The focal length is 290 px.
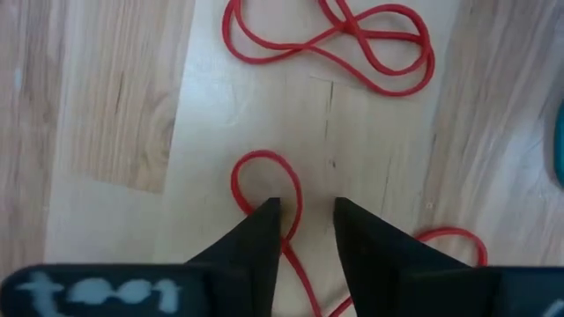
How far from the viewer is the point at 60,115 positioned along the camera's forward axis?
99 mm

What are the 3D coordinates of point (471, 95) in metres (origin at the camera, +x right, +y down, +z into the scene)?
(0.063, -0.022, 0.095)

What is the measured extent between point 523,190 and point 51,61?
0.555 feet

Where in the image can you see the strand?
(300,204)

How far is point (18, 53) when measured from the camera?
96mm

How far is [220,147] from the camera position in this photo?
99 mm

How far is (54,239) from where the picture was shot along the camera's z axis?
0.106 meters

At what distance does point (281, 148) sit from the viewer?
0.325ft

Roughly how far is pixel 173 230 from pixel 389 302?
0.251 feet

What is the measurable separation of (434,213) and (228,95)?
0.273ft

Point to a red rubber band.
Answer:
[261, 160]

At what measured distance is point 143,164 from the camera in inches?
3.97

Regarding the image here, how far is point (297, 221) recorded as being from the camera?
0.103m

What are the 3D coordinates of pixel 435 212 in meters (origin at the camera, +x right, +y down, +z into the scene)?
(0.054, 0.018, 0.101)

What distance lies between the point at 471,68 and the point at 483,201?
46 millimetres

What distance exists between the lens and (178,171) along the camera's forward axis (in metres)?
0.101
